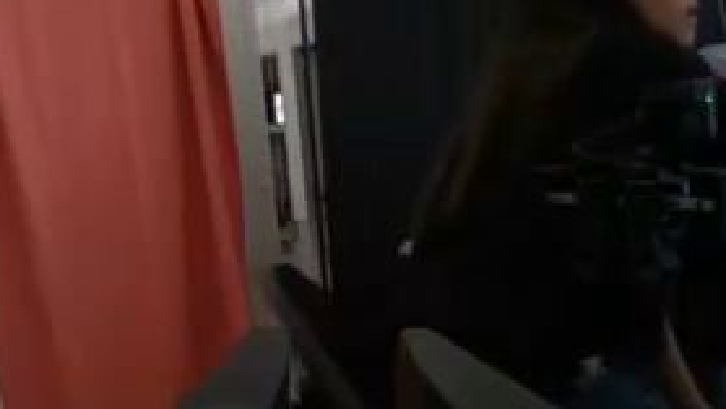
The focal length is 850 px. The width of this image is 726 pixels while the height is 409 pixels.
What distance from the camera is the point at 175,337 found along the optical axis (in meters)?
2.058

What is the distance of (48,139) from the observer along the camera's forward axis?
186.7 cm

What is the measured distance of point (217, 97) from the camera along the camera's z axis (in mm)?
2175

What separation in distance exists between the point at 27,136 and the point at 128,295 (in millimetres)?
439

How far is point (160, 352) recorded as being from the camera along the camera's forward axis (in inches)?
79.74

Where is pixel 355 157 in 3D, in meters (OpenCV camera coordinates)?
(-0.029, -0.136, 2.508)

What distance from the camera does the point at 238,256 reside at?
7.188ft

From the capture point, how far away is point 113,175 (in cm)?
197.1

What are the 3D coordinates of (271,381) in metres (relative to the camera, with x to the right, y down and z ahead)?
(-0.010, 0.018, 0.087)

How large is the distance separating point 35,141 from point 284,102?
1.108 m

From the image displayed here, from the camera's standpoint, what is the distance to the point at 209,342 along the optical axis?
6.962ft

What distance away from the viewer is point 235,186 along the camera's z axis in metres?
2.198

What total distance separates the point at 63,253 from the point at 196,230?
36.5cm

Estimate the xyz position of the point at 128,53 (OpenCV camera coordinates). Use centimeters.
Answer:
(-57.2, -36.8, 202.9)

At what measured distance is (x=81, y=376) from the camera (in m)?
1.882

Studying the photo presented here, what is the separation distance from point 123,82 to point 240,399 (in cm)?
204.0
